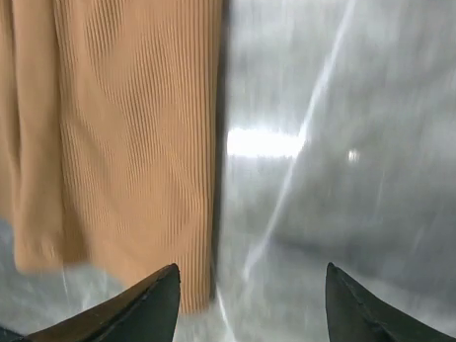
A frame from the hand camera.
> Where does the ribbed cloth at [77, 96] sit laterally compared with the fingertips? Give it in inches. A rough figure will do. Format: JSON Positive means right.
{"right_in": -3}
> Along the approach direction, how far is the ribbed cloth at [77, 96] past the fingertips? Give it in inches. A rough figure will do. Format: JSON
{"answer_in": 3}
